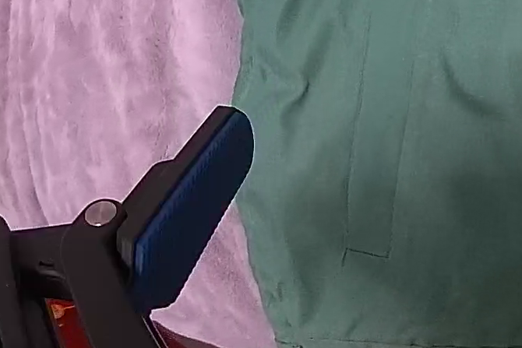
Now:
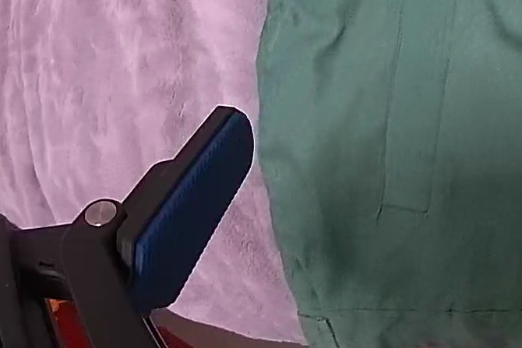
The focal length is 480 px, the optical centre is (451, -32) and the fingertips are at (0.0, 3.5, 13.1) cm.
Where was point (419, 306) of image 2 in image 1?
[384, 339]
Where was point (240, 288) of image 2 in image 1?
[225, 313]
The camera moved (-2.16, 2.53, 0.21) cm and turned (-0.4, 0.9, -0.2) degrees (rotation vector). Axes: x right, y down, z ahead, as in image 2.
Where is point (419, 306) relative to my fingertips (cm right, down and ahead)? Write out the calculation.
Match in image 1: (384, 339)
Lens distortion: too large to triangulate
Depth by eye ≈ 18.0 cm
Right of the camera ≈ -1.5 cm
Down from the camera ≈ 15.5 cm
Offset = (right, down, depth) - fingertips = (-1.5, 15.5, 18.0) - (0.0, 3.5, 13.1) = (-1.5, 12.0, 4.9) cm
Would closing now pinch that exact spot? no
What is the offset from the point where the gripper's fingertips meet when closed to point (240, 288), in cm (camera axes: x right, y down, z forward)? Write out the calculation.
Match in image 1: (225, 313)
Lens distortion: too large to triangulate
Depth by eye ≈ 19.5 cm
Right of the camera ≈ -11.3 cm
Down from the camera ≈ 17.1 cm
Offset = (right, down, depth) - fingertips = (-11.3, 17.1, 19.5) - (0.0, 3.5, 13.1) = (-11.3, 13.6, 6.4) cm
Would closing now pinch that exact spot? no
